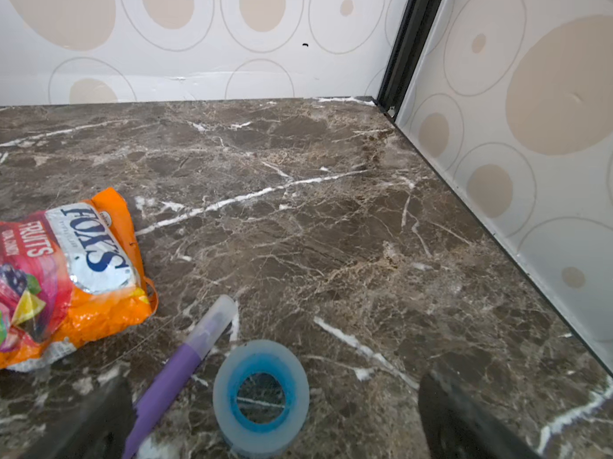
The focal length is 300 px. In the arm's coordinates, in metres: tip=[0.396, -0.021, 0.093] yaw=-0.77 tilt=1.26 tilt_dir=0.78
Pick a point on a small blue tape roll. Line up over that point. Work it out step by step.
Small blue tape roll: at (261, 436)
Spot straight below the gripper: (268, 439)
Offset right in the picture: about -0.003 m
Offset up in the picture: about 0.001 m
Picture right, in the arm's axes = (cos(yaw), sin(yaw)) = (cos(-0.77), sin(-0.77)) = (0.718, -0.696)
Picture up, in the arm's axes = (-sin(yaw), cos(yaw)) = (0.696, 0.718)
Move = offset right * picture right + offset up * picture up = -0.003 * (0.718, -0.696) + 0.001 * (0.696, 0.718) = (-0.001, 0.003) m
Goal = tip + move = (0.396, -0.021) + (-0.001, 0.003) = (0.395, -0.018) m
Length of the move = sqrt((-0.001)^2 + 0.003^2) = 0.003 m
Lined up before the move (within 0.02 m)? 0.003 < 0.02, so yes
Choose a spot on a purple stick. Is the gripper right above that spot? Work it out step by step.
Purple stick: at (174, 370)
Spot straight below the gripper: (268, 439)
Offset right in the picture: about -0.052 m
Offset up in the picture: about 0.029 m
Picture right, in the arm's axes = (cos(yaw), sin(yaw)) = (cos(-0.77), sin(-0.77)) = (0.718, -0.696)
Picture up, in the arm's axes = (-sin(yaw), cos(yaw)) = (0.696, 0.718)
Move = offset right * picture right + offset up * picture up = -0.052 * (0.718, -0.696) + 0.029 * (0.696, 0.718) = (-0.017, 0.057) m
Goal = tip + move = (0.396, -0.021) + (-0.017, 0.057) = (0.379, 0.036) m
Length of the move = sqrt((-0.017)^2 + 0.057^2) = 0.059 m
Lined up (within 0.02 m)? 0.059 >= 0.02, so no
